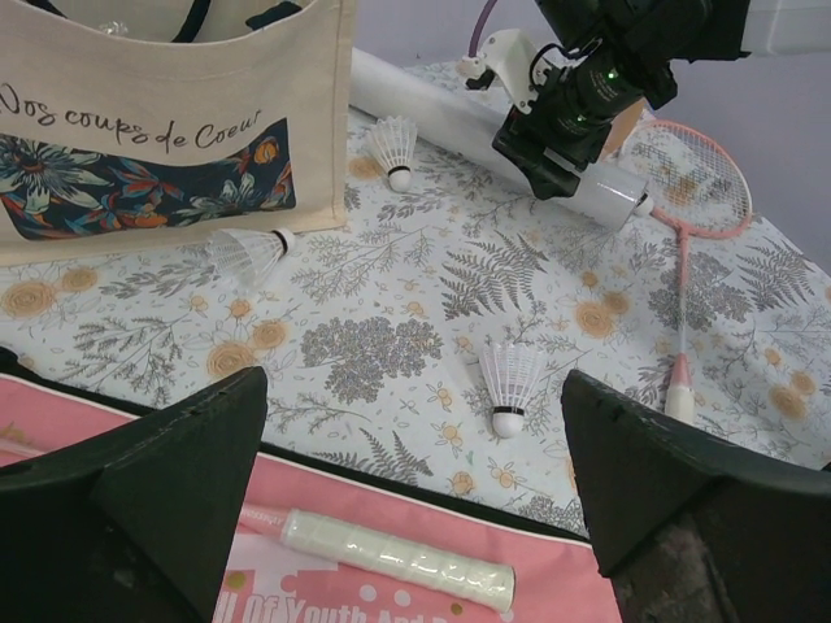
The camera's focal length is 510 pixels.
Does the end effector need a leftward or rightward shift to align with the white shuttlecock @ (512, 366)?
right
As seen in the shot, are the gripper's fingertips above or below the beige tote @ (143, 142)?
below
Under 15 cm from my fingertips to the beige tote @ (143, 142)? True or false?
false
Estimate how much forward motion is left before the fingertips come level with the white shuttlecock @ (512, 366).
16.6 cm
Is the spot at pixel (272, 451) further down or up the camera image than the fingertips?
down
